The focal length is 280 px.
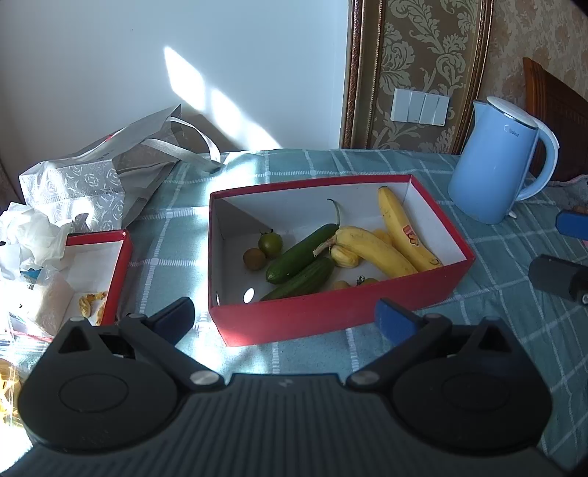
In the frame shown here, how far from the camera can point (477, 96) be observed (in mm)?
564

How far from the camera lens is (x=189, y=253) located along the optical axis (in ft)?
1.314

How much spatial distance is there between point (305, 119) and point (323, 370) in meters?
0.639

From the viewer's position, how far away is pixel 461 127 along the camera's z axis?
2.083 feet

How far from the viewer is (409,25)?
1.468 ft

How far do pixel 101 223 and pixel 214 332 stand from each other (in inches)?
11.06

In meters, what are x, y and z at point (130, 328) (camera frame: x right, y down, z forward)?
(-0.055, 0.034, 0.083)

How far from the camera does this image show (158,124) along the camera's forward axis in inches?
20.63

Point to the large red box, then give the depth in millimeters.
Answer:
(331, 316), 280 millimeters

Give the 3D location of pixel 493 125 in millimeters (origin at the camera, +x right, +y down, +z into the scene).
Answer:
(366, -189, 348)

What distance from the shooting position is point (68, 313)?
1.017 feet

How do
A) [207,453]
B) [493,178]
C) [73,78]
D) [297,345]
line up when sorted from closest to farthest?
[207,453]
[297,345]
[493,178]
[73,78]

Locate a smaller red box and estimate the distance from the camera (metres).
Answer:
[121, 264], 0.355 metres

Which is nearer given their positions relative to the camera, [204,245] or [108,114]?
[204,245]

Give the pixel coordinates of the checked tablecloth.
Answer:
(515, 323)

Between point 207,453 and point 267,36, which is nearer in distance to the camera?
point 207,453

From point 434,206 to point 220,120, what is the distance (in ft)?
1.937

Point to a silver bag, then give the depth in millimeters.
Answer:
(110, 173), 368 millimeters

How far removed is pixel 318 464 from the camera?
0.035m

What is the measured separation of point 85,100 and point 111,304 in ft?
2.137

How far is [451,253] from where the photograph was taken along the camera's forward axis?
0.316m
